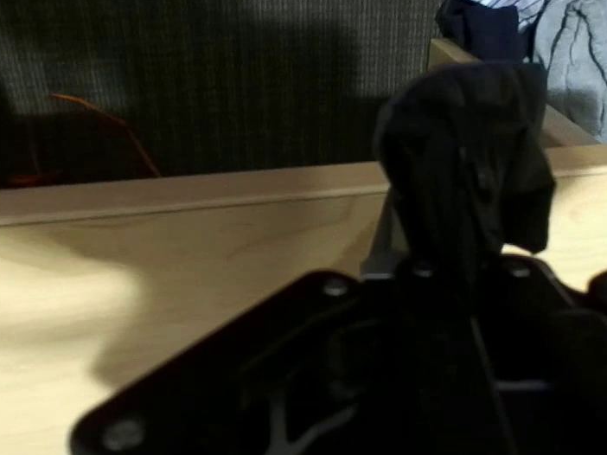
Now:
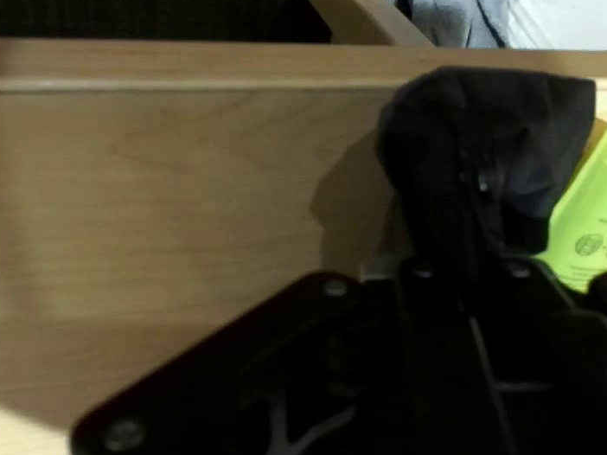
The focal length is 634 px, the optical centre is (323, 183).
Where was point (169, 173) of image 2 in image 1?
hidden
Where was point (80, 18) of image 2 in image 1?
[256, 128]
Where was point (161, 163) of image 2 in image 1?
hidden
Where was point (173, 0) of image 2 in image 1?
[330, 106]
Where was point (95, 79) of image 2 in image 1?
hidden
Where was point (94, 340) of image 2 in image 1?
hidden
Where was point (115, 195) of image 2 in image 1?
hidden
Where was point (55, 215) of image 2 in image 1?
hidden
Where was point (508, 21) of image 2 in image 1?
out of view
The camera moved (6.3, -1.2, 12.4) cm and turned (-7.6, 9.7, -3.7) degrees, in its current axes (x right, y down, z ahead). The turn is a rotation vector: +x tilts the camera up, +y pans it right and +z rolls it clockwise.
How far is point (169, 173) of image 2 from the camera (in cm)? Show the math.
Same point in image 1: hidden, so can't triangulate
Estimated depth ~ 17.2 cm
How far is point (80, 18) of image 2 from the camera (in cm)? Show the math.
Same point in image 1: (256, 128)
Lens distortion: small
Without the rotation = (256, 128) rotated by (7.6, -9.7, 3.7) degrees = (148, 30)
Disparity in x = 148 - 80 = 68 px
Pixels from centre = 148 - 323 = -175 px
Depth = (focal length * move right - pixels from centre * move ahead) / disparity = (634 * 6.3 - (-175) * 12.4) / 68 = (3994.2 - (-2170)) / 68 = 6164.2 / 68 = 90.6 cm
